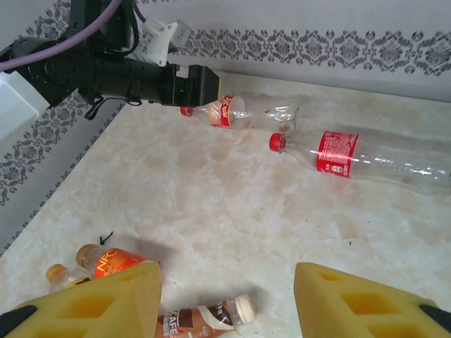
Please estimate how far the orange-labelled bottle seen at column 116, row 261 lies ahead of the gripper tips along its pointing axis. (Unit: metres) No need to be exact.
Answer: Something like 0.24 metres.
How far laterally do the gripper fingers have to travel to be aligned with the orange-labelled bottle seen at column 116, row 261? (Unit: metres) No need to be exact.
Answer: Roughly 0.16 metres to the left for the orange-labelled bottle seen at column 116, row 261.
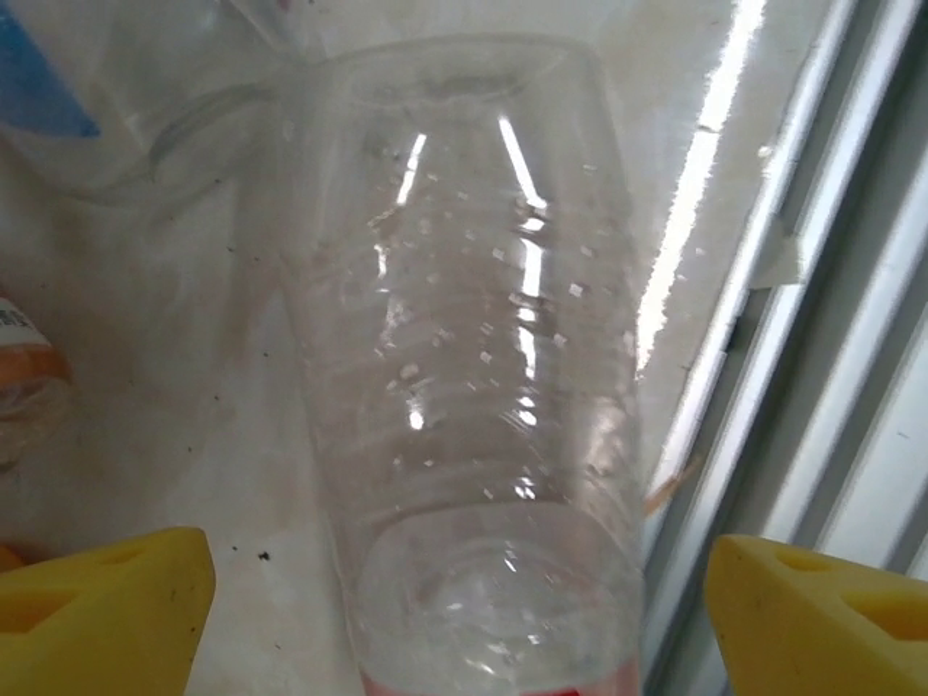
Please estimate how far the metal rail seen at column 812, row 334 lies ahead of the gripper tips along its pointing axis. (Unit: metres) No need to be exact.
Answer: Something like 0.07 metres.
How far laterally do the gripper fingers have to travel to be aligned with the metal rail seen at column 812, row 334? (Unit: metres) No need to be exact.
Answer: Roughly 0.09 metres to the right for the metal rail seen at column 812, row 334.
